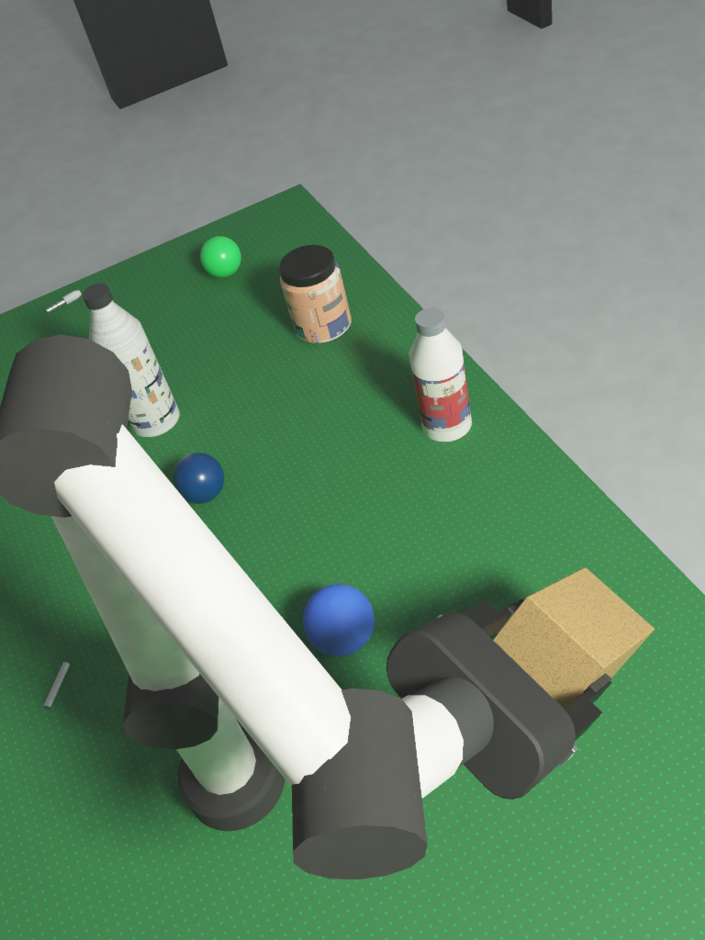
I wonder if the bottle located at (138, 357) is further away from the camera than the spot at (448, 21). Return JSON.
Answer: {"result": false}
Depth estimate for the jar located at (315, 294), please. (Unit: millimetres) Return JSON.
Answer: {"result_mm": 1170}
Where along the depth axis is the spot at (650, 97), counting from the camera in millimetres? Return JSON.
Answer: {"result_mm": 2717}
